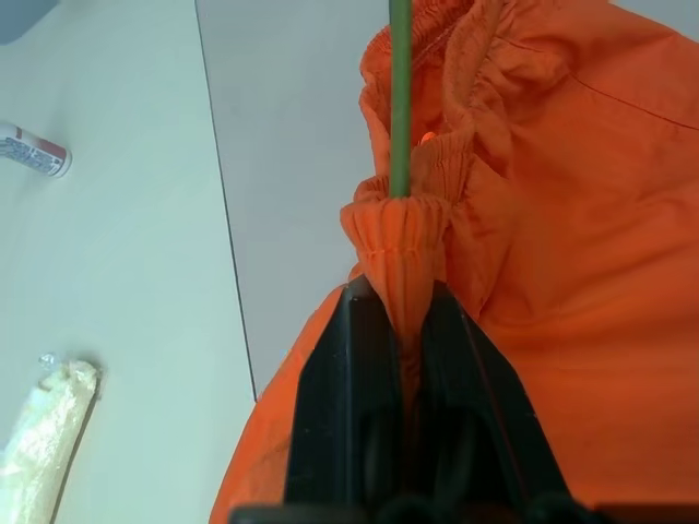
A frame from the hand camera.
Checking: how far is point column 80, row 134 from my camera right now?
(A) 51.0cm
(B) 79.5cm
A
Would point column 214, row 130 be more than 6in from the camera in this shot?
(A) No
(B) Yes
B
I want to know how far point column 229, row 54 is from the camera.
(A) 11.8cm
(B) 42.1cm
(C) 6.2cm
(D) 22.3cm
B
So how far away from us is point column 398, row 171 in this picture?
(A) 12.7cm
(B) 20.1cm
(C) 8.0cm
C
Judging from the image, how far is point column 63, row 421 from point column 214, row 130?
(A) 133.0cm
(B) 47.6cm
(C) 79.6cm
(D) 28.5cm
D
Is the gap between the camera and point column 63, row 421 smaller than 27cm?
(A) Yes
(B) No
B
